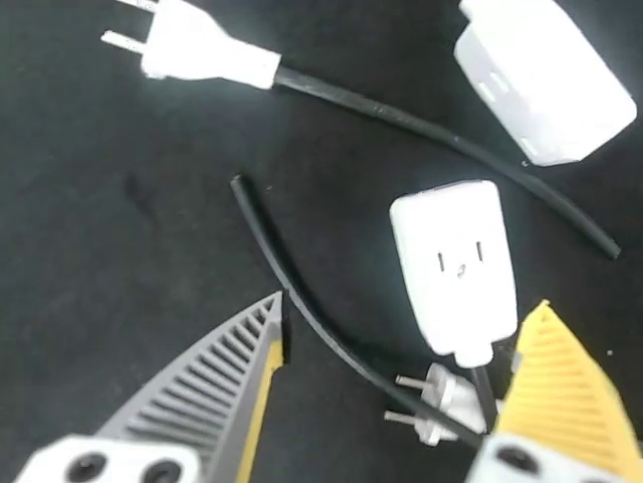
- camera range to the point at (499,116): 142 millimeters
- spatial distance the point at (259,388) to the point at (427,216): 70 millimeters
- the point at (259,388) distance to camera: 102 millimeters
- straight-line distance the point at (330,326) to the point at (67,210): 97 millimeters
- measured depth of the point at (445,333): 141 millimeters
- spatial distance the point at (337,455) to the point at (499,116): 128 millimeters
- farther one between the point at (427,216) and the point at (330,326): the point at (330,326)
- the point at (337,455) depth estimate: 166 millimeters
